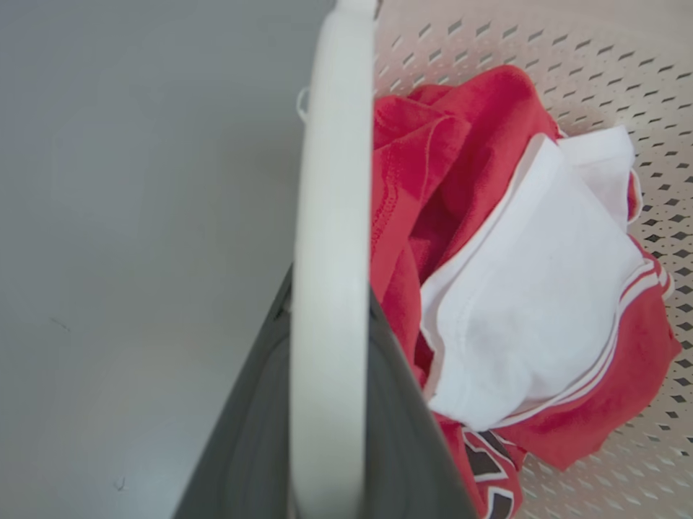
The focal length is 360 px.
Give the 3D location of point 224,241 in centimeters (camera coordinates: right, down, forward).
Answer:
(-7.1, -1.1, 20.0)

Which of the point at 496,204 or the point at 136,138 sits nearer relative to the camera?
the point at 496,204

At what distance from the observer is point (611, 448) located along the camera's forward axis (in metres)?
0.213

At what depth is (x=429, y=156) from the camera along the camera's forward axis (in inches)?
4.95

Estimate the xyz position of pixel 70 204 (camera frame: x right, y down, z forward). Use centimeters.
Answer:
(-15.1, -3.0, 17.6)

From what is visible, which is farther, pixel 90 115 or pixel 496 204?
pixel 90 115

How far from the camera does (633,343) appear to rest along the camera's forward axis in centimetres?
18.5

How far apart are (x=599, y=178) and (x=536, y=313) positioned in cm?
9.1

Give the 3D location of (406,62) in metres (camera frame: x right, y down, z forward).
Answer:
(0.025, -0.082, 0.144)

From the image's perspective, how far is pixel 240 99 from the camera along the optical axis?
0.666 ft

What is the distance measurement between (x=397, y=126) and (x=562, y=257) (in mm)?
88

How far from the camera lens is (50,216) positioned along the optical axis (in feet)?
0.570

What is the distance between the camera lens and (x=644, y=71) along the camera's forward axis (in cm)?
17.1

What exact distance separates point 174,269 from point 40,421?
110mm

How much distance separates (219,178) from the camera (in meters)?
0.199

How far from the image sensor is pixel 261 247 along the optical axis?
0.207 m

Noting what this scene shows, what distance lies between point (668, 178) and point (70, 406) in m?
0.373

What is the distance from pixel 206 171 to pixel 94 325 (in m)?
0.107

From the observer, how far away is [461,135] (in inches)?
5.02

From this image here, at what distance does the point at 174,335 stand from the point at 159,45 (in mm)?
169

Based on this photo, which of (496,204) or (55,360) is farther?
(55,360)
